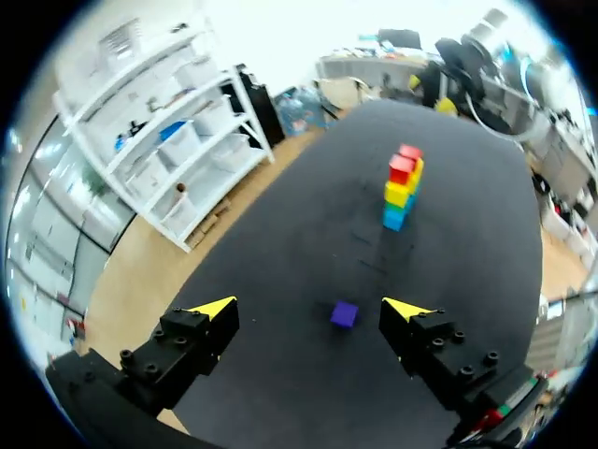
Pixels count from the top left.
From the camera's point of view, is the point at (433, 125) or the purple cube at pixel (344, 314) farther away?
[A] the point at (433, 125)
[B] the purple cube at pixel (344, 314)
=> [A] the point at (433, 125)
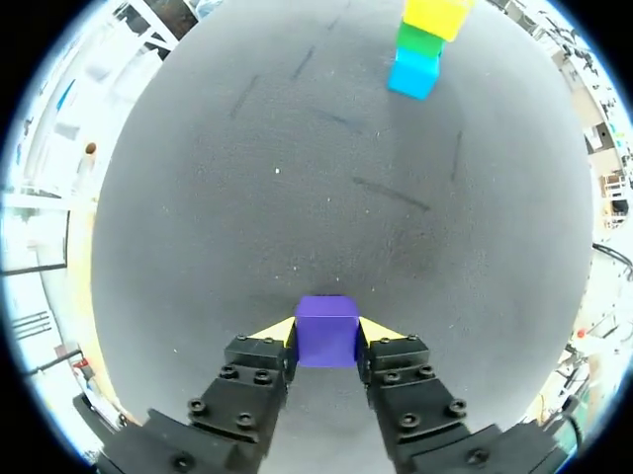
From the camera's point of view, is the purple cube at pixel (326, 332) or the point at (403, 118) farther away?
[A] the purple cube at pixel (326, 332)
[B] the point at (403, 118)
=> [B] the point at (403, 118)
